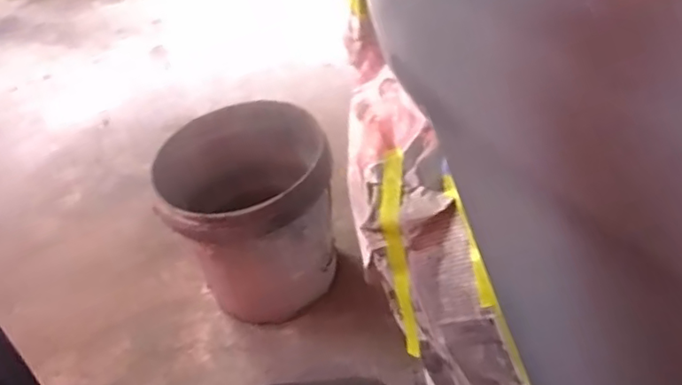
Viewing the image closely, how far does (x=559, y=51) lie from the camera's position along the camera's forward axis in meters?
0.359

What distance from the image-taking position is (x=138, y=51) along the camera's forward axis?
6.623 ft

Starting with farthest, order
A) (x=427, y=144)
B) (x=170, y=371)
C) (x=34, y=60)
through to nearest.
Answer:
(x=34, y=60)
(x=170, y=371)
(x=427, y=144)

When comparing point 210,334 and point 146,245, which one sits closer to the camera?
point 210,334

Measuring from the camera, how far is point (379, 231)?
53.7 centimetres

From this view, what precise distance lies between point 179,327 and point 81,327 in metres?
0.210

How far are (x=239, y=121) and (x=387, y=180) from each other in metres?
0.560

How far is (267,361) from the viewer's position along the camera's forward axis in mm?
1032

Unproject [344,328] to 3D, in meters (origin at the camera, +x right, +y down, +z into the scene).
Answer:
(0.007, 0.245, 1.040)

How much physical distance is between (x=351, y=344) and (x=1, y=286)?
773 mm

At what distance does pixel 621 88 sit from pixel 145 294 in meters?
1.030

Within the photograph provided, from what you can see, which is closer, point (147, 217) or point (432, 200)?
point (432, 200)

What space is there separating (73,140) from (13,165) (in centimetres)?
16.9

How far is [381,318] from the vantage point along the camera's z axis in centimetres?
103.0

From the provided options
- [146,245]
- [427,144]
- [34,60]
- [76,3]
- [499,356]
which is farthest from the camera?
[76,3]

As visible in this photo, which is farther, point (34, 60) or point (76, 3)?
point (76, 3)

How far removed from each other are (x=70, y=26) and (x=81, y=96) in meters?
0.517

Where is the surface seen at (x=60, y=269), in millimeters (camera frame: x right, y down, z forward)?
(-610, 167, 1256)

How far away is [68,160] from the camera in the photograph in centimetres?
151.4

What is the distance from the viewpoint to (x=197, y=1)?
89.06 inches

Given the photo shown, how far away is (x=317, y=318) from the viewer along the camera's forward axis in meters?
1.071

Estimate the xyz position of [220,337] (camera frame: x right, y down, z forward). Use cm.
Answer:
(-22.4, 26.9, 107.1)

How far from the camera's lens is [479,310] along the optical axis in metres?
0.491
